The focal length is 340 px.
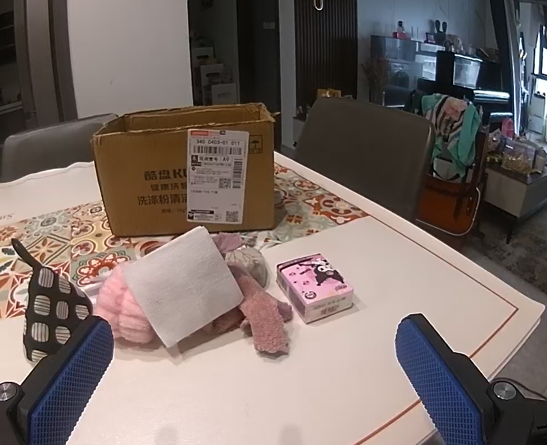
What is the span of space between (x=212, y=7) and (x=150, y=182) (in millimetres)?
4111

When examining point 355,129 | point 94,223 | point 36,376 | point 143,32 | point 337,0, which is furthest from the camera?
point 337,0

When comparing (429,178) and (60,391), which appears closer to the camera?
(60,391)

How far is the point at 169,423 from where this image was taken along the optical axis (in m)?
0.217

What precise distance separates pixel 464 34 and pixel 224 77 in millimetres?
3063

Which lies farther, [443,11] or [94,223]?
[443,11]

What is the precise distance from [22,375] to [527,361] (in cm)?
146.8

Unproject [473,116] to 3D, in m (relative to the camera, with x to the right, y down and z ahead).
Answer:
(0.830, -0.428, 1.202)

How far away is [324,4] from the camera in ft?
8.085

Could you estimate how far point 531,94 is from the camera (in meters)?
3.917

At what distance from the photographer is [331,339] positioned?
29.6 cm

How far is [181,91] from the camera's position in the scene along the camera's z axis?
158.3 cm

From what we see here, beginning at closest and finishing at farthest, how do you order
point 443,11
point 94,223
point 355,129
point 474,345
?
point 474,345 < point 94,223 < point 355,129 < point 443,11

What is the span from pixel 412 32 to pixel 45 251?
3733mm

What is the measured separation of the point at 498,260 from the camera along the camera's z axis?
1577 millimetres

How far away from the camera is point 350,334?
11.87 inches

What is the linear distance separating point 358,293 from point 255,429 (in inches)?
7.25

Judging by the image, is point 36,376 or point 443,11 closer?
point 36,376

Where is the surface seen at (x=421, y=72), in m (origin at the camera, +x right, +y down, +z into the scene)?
(1.586, -1.568, 3.179)

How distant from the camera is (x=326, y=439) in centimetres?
20.8

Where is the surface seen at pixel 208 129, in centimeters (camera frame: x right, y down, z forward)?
(-7.6, -10.9, 39.1)

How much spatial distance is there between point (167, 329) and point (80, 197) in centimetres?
44.6

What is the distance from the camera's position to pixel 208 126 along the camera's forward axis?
0.389 m
